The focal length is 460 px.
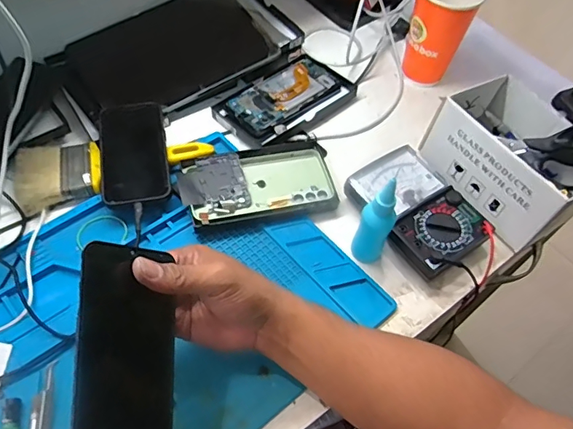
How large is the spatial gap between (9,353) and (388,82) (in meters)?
0.597

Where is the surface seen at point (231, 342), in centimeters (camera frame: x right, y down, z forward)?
(-4.8, 11.3, 39.2)

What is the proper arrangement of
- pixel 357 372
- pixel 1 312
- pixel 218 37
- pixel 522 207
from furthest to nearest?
1. pixel 218 37
2. pixel 522 207
3. pixel 1 312
4. pixel 357 372

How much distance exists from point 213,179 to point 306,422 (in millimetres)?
289

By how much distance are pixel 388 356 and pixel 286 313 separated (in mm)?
98

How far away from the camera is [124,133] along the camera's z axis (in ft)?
1.818

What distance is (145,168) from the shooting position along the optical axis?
532 mm

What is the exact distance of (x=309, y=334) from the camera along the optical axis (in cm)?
38.9

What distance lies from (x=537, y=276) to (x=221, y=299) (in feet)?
4.298

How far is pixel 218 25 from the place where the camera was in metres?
0.712

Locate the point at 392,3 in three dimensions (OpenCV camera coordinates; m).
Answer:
(0.176, -0.341, 0.813)

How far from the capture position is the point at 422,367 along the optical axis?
0.382 m

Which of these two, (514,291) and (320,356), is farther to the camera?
(514,291)

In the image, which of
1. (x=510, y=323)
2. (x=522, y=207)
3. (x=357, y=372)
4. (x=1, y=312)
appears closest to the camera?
(x=357, y=372)

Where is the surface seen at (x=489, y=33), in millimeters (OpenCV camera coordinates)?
(321, -280, 770)

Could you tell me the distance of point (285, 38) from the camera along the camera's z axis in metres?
0.726

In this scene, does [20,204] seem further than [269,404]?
Yes

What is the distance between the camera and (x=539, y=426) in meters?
0.340

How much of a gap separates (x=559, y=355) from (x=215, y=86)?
1.210m

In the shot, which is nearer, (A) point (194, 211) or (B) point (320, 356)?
(B) point (320, 356)

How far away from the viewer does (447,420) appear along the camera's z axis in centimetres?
36.9

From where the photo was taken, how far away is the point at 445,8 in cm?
60.2

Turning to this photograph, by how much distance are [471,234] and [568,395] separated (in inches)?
39.77
